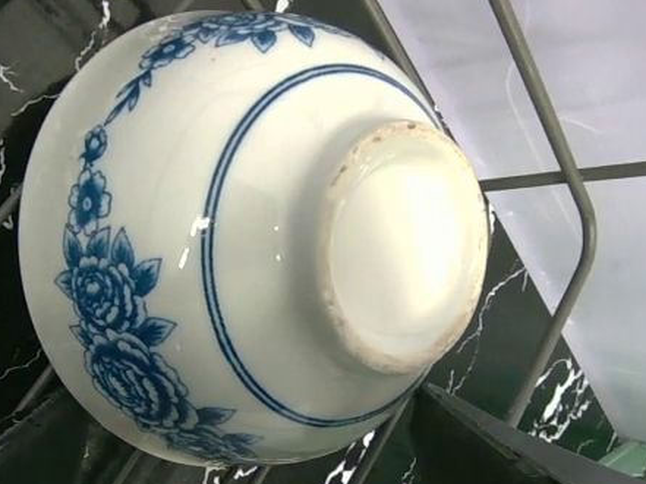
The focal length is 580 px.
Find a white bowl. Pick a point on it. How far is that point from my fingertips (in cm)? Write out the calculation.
Where the fingertips would meet: at (242, 398), depth ~ 14.9 cm
White bowl: at (254, 220), depth ~ 9.7 cm
Forward = object depth - fingertip depth = 9.7 - 14.9 = -5.2 cm
Right of the fingertips ~ 0.3 cm
Down from the fingertips ~ -3.7 cm
Straight-line distance = sqrt(forward**2 + right**2 + down**2) = sqrt((-5.2)**2 + 0.3**2 + (-3.7)**2) = 6.4 cm
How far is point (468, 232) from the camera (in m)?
0.115
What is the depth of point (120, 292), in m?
0.104
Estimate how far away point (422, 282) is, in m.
0.109
